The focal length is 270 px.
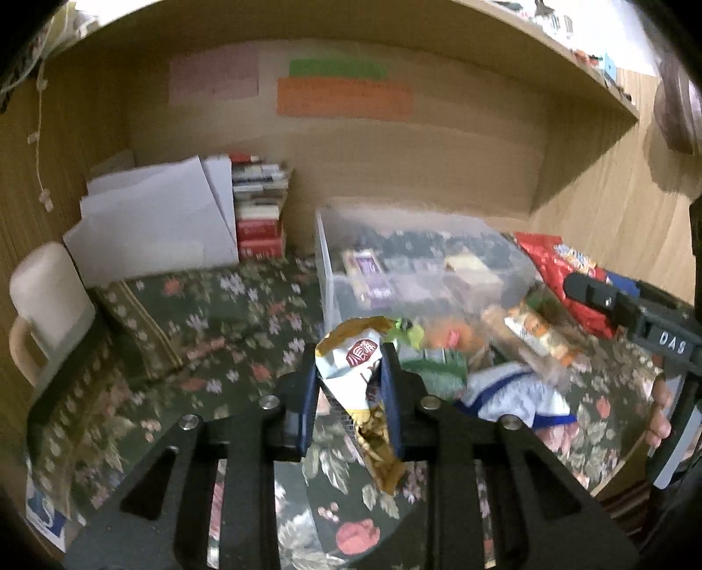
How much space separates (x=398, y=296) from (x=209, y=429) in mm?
202

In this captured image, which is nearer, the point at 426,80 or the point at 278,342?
the point at 278,342

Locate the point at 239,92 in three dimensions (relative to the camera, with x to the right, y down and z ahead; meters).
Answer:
(-0.160, -0.275, 0.292)

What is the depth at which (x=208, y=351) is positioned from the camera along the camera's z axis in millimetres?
223

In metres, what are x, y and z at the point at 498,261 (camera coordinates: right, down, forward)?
(0.208, -0.032, 0.342)

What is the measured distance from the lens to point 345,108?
0.337 meters

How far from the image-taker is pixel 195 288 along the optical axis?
25.8 centimetres

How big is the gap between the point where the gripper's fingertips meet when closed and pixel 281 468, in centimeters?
9.5

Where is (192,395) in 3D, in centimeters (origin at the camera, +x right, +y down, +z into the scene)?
(-12.5, 8.8, 17.3)

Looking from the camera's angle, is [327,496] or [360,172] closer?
[327,496]

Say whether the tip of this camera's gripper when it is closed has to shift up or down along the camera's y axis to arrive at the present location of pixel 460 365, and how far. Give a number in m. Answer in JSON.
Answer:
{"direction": "down", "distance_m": 0.021}

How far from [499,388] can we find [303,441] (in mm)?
147

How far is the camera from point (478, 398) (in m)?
0.160

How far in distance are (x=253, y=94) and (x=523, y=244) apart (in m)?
0.384

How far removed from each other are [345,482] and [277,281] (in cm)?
22.3

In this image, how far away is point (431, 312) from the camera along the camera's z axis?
269mm

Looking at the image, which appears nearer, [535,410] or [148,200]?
[535,410]

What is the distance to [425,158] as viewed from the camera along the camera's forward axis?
403 mm

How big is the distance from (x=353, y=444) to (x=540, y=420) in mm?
134

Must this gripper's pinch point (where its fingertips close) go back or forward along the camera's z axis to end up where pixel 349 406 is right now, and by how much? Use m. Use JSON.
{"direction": "back", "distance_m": 0.032}

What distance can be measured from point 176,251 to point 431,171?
1.326 ft

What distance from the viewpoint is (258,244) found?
336 mm

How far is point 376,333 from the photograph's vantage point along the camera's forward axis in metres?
0.118

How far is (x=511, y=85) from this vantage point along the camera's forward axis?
321 mm

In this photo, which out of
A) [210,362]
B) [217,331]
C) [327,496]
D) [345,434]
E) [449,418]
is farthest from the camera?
[217,331]

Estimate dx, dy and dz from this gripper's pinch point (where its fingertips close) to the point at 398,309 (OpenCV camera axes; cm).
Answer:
(4.5, -1.0, 12.6)

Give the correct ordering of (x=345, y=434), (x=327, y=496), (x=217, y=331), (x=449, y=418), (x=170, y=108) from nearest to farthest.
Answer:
(x=449, y=418) → (x=327, y=496) → (x=345, y=434) → (x=217, y=331) → (x=170, y=108)
